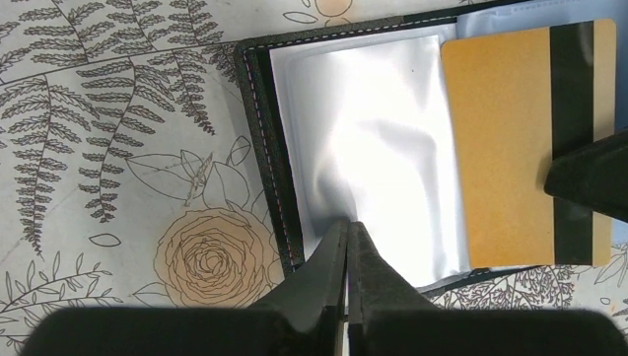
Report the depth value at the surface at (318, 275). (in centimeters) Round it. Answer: 9 cm
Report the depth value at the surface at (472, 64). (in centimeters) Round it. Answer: 14 cm
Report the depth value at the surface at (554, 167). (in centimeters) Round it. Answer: 14 cm
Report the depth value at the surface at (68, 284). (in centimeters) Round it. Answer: 15 cm
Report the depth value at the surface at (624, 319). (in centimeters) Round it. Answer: 17 cm
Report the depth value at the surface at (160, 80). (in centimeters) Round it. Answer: 14 cm
